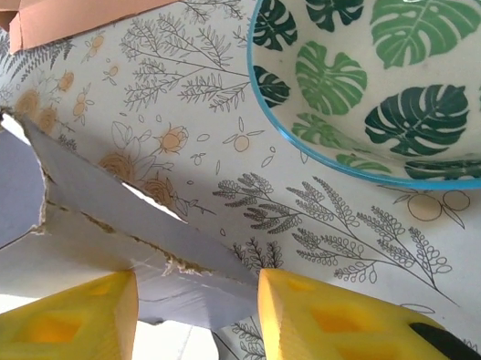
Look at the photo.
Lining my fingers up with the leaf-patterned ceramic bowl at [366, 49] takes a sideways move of 8 centimetres right.
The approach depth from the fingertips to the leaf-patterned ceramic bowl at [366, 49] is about 10 centimetres.
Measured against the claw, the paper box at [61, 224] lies left.
